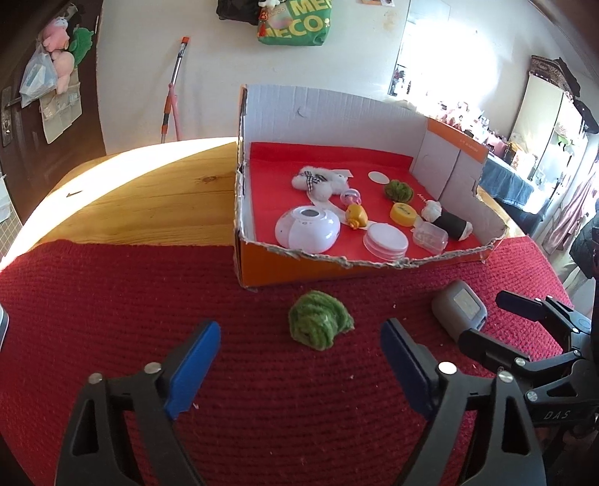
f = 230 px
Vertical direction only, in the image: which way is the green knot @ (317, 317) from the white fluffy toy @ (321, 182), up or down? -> Down.
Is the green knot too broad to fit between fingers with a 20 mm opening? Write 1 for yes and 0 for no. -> 1
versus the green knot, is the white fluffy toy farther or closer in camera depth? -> Farther.
